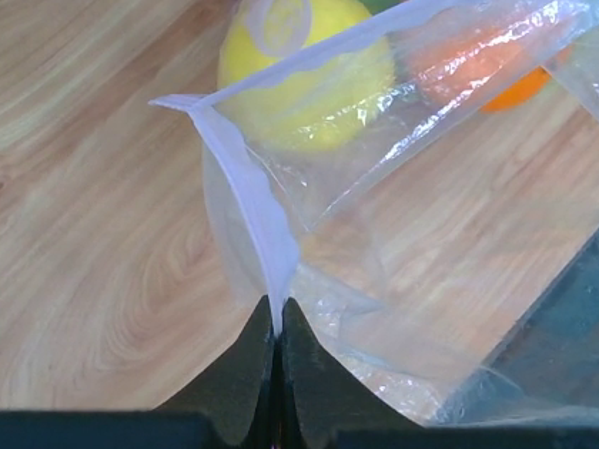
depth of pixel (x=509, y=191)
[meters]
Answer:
0.355 meters.
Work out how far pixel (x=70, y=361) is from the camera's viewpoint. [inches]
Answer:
11.2 inches.
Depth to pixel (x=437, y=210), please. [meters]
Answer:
0.341 meters.
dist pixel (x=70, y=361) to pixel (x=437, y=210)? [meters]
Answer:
0.226 meters.
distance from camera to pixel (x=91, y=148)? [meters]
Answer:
0.288 meters.
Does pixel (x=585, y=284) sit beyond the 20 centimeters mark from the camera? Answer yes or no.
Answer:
Yes.
